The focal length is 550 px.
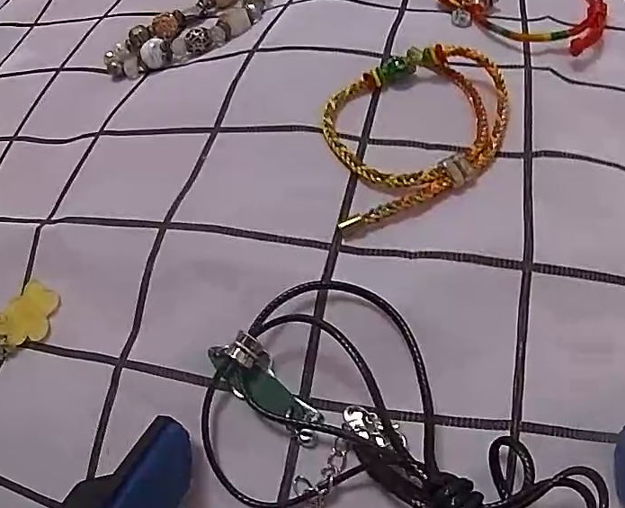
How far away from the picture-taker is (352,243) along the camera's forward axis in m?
0.139

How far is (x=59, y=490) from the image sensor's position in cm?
11.8

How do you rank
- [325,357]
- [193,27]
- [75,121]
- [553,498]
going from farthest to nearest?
[193,27]
[75,121]
[325,357]
[553,498]

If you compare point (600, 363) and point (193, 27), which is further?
point (193, 27)

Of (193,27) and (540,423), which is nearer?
(540,423)

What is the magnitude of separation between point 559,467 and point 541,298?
0.135 ft

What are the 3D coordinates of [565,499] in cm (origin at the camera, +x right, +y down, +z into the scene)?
(5.2, 5.1, 9.8)

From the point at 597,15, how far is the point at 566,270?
11.7 centimetres

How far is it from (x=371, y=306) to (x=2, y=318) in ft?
0.358

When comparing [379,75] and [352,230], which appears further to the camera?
[379,75]

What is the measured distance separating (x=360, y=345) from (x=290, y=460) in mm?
31

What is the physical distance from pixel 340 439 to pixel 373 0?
0.553ft

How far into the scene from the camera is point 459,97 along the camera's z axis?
6.42 inches

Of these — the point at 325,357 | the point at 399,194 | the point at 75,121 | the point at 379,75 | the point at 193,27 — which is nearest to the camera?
the point at 325,357

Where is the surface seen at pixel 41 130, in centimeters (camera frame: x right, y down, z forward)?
(-10.7, -4.8, 19.4)

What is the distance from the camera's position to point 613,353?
11.3 centimetres

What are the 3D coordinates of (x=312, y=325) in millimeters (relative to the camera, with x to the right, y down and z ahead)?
(0, 17, 129)

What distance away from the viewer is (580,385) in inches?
4.36

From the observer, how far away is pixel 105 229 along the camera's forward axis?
156 millimetres

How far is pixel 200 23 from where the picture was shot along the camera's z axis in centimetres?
22.2

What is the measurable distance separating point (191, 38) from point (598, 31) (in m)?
0.153

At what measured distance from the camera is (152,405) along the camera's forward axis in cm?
12.5

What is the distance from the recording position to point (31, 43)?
0.771 feet
